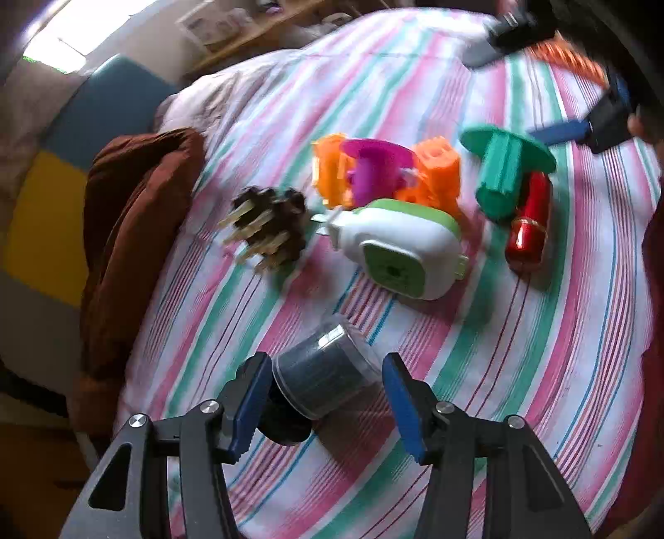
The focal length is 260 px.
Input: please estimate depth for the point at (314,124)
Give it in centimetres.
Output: It's 23.6 cm away.
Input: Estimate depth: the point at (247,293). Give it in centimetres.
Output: Around 20.5 cm.
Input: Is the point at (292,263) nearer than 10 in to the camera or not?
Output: yep
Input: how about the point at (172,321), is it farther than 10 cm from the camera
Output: yep
